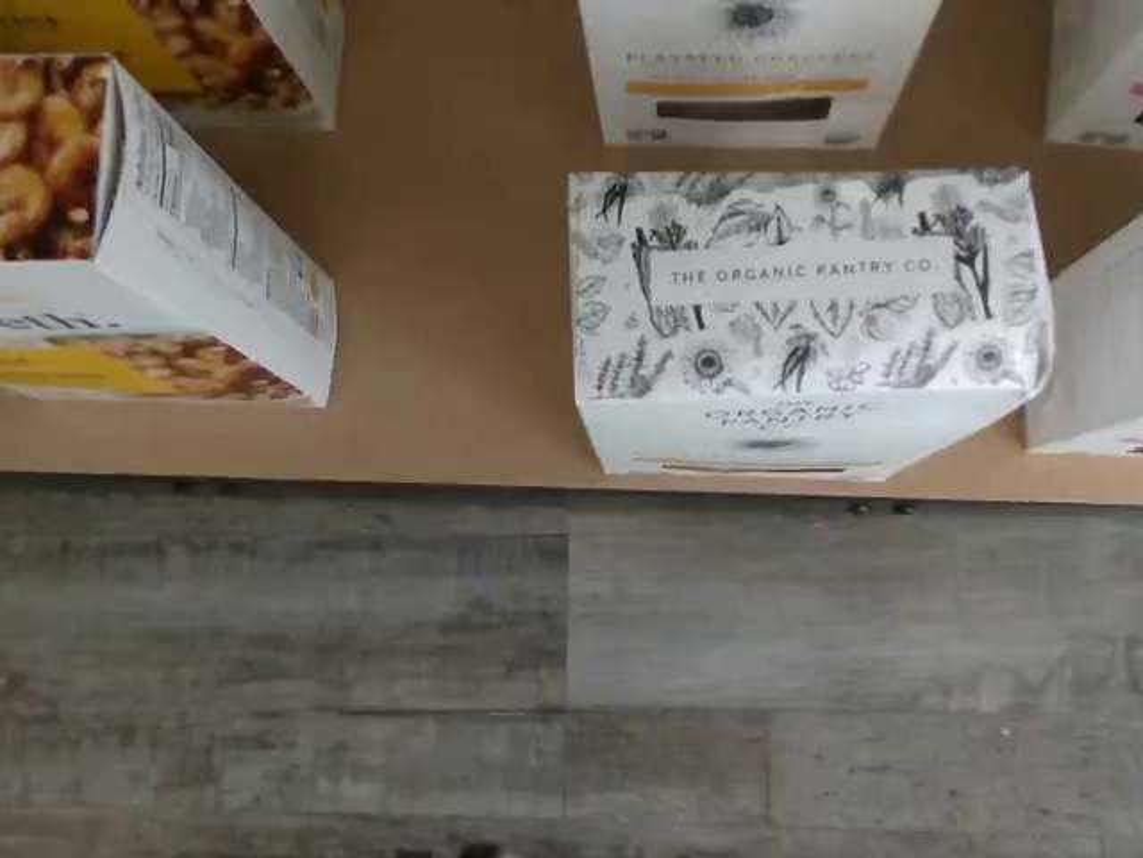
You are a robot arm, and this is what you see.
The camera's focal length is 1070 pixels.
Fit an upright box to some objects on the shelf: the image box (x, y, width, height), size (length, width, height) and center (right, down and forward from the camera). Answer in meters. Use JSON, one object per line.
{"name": "white patterned cracker box", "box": [570, 170, 484, 311], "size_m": [0.121, 0.065, 0.192], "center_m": [0.067, -0.021, 0.368]}

